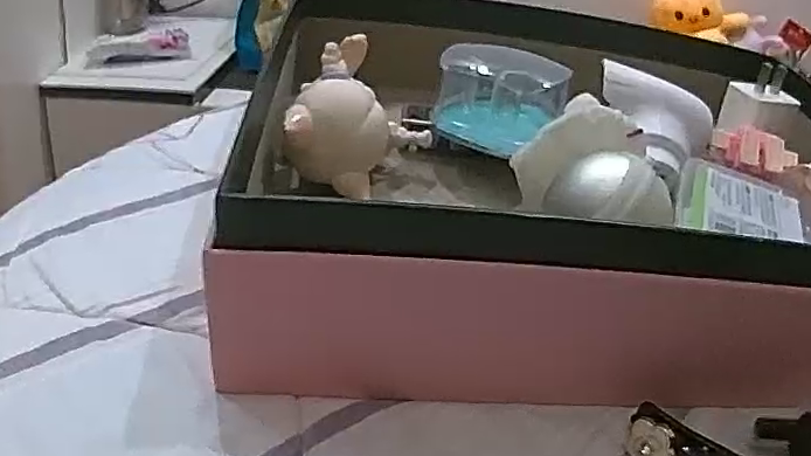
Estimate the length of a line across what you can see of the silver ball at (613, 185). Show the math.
True size: about 3.8 cm
Endpoints: (552, 180), (668, 191)
Size in pixels = sqrt((668 - 552)^2 + (191 - 180)^2) = 117 px
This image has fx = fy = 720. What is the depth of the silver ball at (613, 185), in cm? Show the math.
Depth = focal length * true size / size in pixels = 720 * 3.8 / 117 = 23.4 cm
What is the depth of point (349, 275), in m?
0.171
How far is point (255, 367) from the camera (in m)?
0.187
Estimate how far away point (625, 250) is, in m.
0.174
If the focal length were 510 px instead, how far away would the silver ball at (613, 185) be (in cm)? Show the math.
Depth = focal length * true size / size in pixels = 510 * 3.8 / 117 = 16.6 cm
